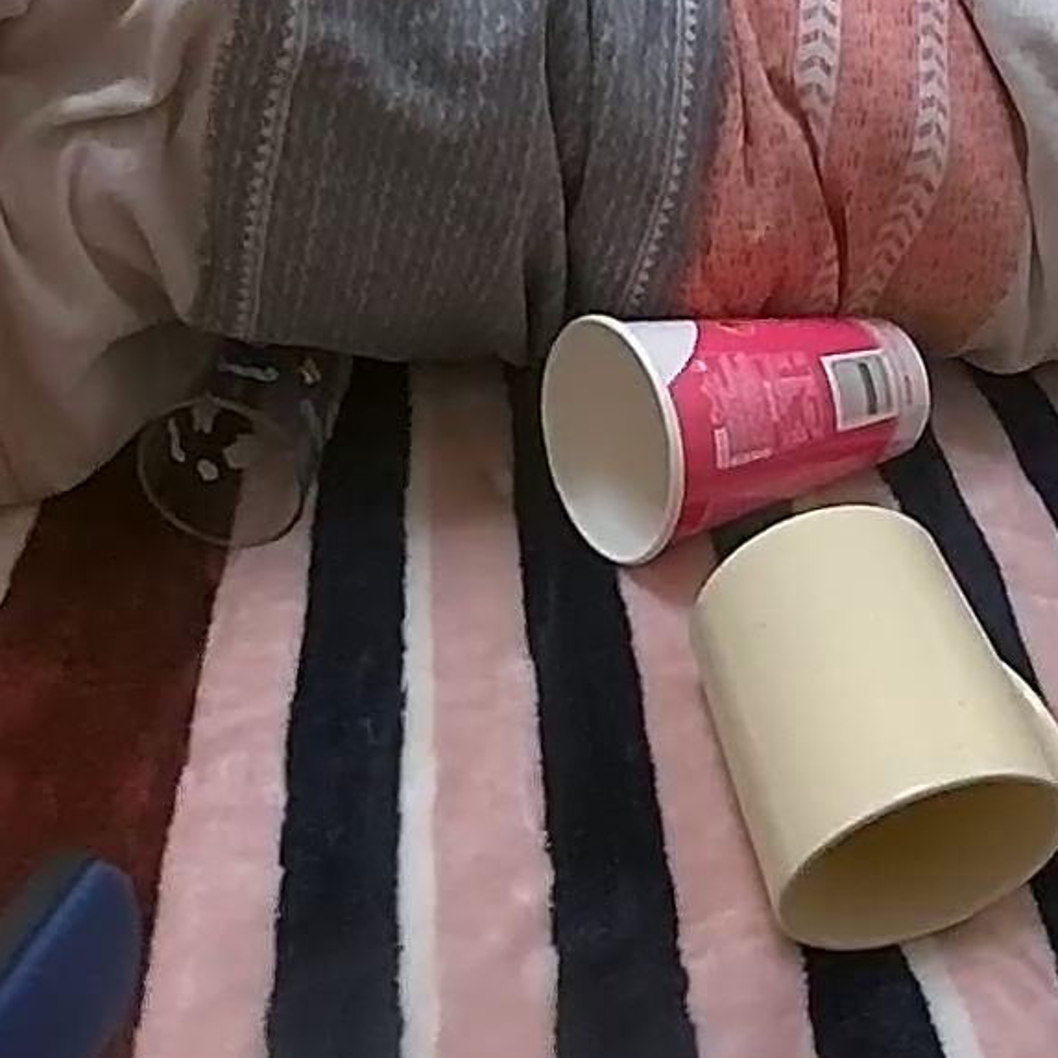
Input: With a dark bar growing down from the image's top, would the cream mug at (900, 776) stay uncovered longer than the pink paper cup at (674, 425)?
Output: yes
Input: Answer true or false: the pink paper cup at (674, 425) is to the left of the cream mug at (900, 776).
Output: true
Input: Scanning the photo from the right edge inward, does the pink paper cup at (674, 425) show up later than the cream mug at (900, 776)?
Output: yes
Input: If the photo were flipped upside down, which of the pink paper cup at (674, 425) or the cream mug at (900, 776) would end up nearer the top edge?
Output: the cream mug
